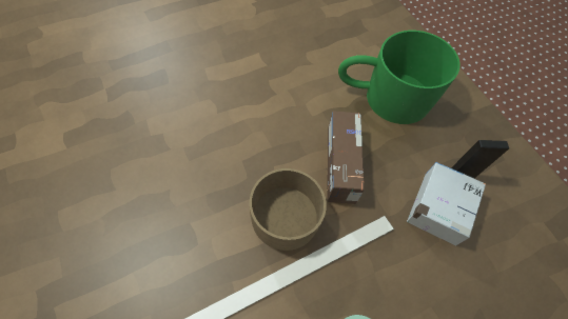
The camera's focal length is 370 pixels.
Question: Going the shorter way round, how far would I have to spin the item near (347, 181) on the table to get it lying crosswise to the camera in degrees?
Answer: 87°

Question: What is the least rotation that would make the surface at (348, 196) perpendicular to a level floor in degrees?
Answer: 0°

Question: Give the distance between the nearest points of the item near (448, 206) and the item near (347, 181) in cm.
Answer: 5.7 cm

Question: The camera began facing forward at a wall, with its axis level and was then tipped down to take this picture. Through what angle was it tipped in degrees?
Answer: 61°

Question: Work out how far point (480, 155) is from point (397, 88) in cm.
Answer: 10.8 cm

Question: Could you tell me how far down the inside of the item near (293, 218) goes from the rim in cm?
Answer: 3.9 cm

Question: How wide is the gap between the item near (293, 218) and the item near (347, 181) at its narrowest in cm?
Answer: 1.3 cm

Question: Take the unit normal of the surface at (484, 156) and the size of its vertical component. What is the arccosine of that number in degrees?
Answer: 90°

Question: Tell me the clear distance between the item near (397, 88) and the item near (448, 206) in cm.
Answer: 6.8 cm

